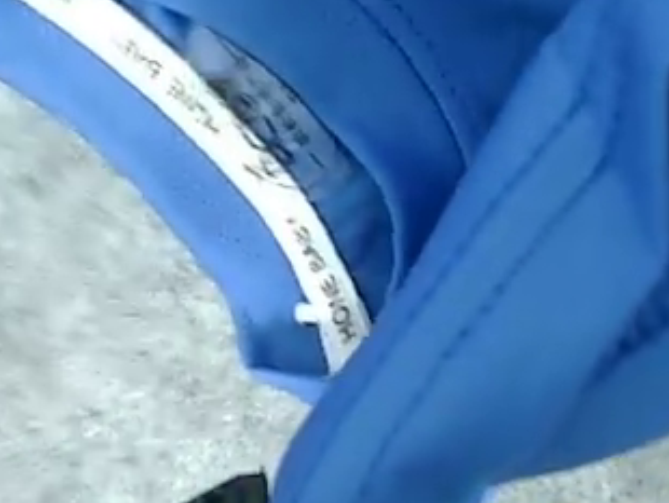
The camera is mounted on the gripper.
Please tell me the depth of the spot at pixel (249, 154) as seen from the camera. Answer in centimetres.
17.1

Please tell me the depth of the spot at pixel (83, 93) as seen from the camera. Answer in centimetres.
18.1

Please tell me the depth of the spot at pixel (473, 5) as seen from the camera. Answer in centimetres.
16.6

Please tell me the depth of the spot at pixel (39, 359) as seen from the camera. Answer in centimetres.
20.7

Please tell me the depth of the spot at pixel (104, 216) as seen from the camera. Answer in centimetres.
19.9

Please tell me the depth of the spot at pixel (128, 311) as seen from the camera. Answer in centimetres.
20.3

